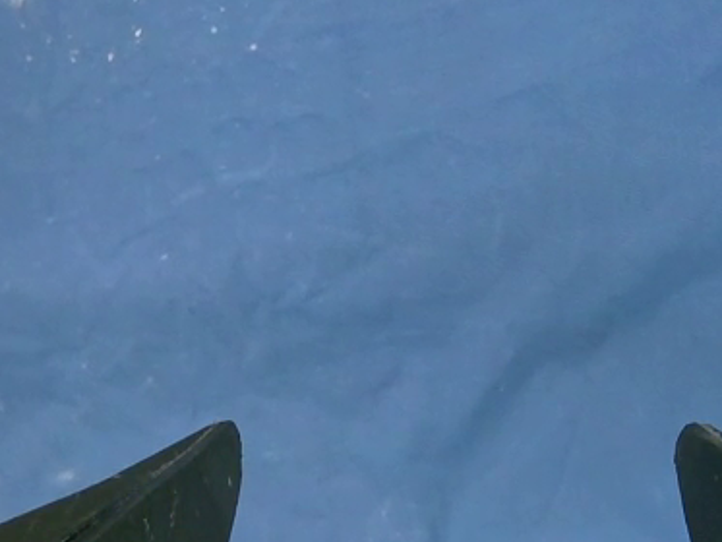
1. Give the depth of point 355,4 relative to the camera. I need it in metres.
0.283 metres.
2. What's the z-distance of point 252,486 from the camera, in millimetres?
330 millimetres.
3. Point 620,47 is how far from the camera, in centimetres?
26.2 centimetres.
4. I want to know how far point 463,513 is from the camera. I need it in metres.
0.308 metres.
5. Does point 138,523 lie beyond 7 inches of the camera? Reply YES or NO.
NO.
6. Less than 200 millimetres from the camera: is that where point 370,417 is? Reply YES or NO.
NO.
